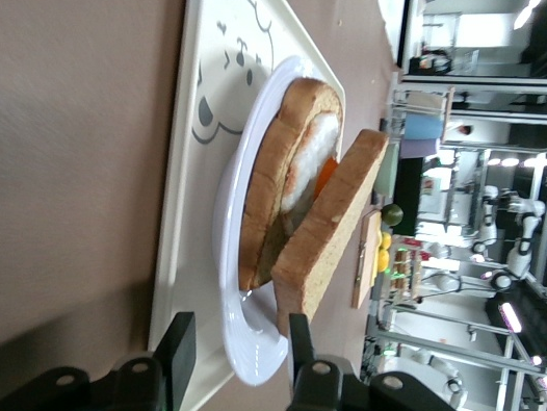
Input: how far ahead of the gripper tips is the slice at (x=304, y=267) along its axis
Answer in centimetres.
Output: 5.3 cm.
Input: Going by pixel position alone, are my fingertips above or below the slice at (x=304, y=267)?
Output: Below.
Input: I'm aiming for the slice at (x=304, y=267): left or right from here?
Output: Right.
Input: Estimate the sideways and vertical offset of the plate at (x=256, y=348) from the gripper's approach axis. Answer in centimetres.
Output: Right: 0.4 cm, then down: 3.4 cm.
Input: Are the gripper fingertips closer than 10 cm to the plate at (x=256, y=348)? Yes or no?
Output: Yes.
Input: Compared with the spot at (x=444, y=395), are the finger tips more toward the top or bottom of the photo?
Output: Top.
